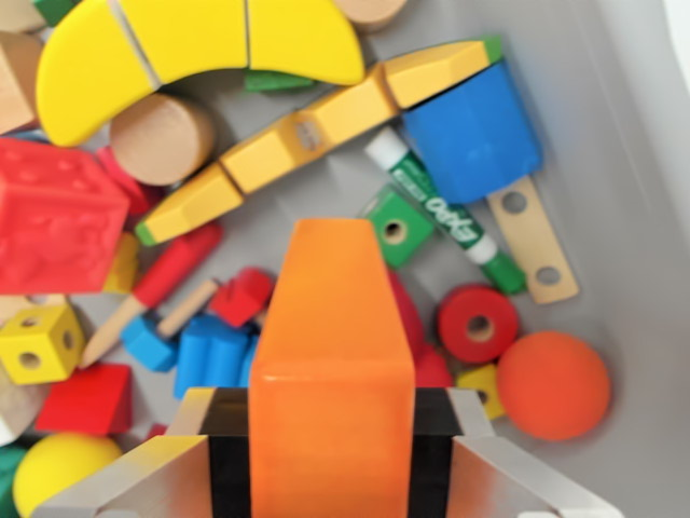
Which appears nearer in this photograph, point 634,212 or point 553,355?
point 634,212

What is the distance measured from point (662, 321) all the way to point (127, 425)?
0.306 m

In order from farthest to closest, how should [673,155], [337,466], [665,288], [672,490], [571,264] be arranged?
[571,264] → [672,490] → [665,288] → [673,155] → [337,466]

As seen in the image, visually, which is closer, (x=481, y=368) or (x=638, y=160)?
(x=638, y=160)

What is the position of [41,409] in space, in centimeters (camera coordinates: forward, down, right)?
(32.2, 8.7, -18.2)

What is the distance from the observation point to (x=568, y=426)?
0.973ft

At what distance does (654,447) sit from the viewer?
278 millimetres

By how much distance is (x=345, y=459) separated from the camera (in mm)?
86

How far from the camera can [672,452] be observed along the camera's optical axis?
0.268 meters

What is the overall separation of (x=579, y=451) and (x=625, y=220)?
0.148 m

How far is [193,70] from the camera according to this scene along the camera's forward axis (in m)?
0.232

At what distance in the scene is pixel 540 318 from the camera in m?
0.336

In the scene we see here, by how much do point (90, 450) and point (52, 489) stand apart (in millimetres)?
26

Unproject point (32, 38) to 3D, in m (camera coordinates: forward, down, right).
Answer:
(0.280, -0.114, -0.163)

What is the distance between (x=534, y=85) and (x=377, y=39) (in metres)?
0.085

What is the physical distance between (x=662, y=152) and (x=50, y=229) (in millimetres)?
251

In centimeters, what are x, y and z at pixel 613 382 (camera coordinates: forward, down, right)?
(31.2, 6.9, 14.9)

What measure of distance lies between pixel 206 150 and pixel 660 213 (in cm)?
20.7

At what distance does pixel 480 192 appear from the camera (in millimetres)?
264

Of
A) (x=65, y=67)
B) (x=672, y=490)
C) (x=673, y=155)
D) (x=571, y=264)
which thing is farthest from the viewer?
(x=571, y=264)

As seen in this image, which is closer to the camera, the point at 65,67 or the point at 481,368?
the point at 65,67

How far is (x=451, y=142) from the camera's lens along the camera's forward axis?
259 mm

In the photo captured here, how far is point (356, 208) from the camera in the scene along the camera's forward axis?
315 millimetres
